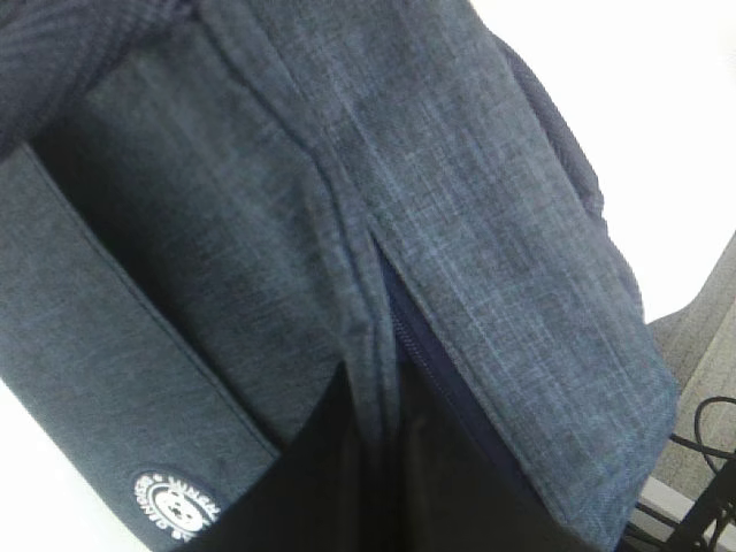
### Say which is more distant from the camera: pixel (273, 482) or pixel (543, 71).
pixel (543, 71)

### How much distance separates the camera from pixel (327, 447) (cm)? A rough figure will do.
8 cm

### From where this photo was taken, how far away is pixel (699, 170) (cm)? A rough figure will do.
42 cm

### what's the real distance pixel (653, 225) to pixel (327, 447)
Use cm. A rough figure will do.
38 cm

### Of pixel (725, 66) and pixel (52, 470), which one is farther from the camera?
pixel (725, 66)

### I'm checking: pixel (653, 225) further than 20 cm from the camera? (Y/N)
Y

